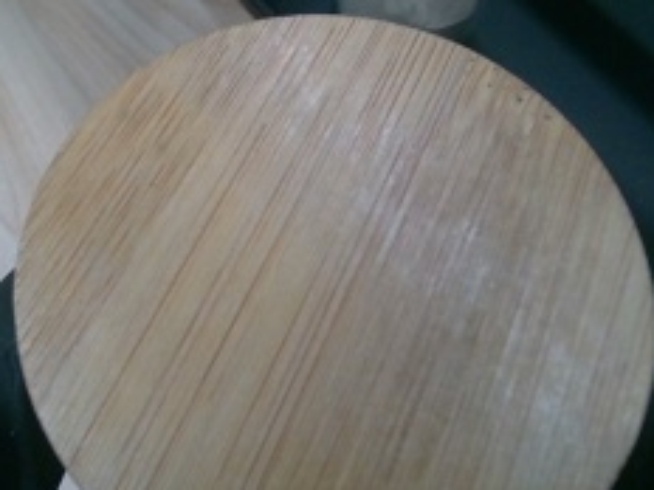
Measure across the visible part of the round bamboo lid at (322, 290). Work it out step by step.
True span ≈ 6.4 cm
Edges: (15, 290), (652, 290)
Apparent span = 652 − 15 = 637 px
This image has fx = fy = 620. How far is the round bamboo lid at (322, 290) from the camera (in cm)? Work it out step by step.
Depth = focal length × true span / apparent span = 620 × 6.4 / 637 = 6.2 cm
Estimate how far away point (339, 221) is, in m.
0.064
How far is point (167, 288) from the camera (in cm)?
6.2
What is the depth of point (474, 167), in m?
0.066
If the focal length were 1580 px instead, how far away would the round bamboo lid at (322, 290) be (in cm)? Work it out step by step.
Depth = focal length × true span / apparent span = 1580 × 6.4 / 637 = 15.9 cm
